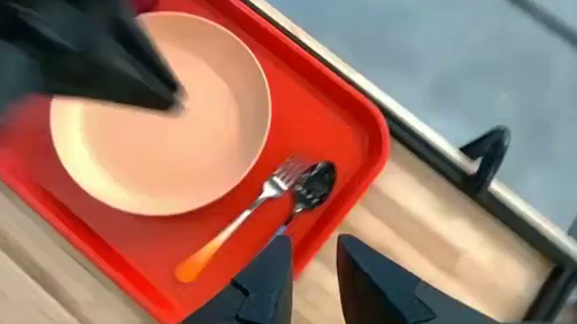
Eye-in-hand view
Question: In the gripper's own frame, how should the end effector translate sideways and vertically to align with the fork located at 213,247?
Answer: Shift 93 mm left and 162 mm down.

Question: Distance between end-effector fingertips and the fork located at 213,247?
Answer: My estimate: 339 mm.

